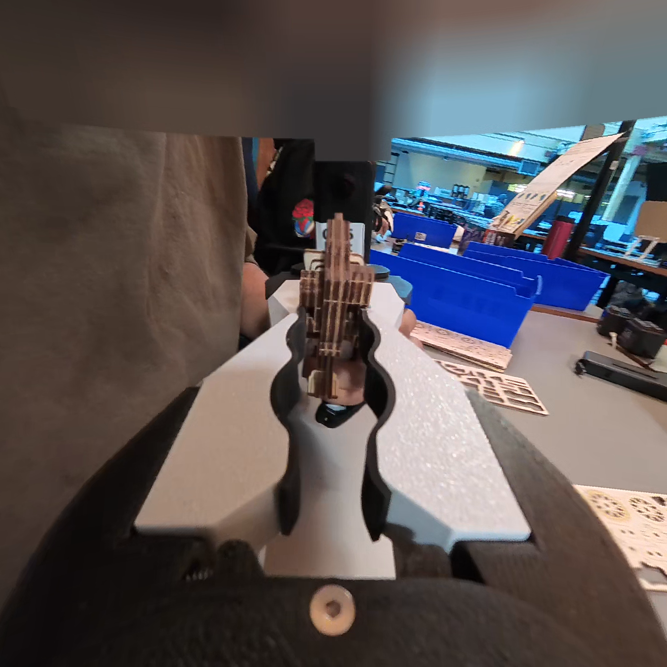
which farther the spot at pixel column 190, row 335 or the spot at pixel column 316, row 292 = the spot at pixel column 190, row 335
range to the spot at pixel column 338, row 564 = 22 centimetres
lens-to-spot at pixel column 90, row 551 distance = 6 centimetres
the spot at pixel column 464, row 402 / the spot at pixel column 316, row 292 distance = 7 centimetres
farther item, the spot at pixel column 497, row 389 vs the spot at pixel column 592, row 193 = the spot at pixel column 592, row 193
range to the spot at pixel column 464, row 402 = 9 centimetres
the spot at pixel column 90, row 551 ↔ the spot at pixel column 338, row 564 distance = 19 centimetres
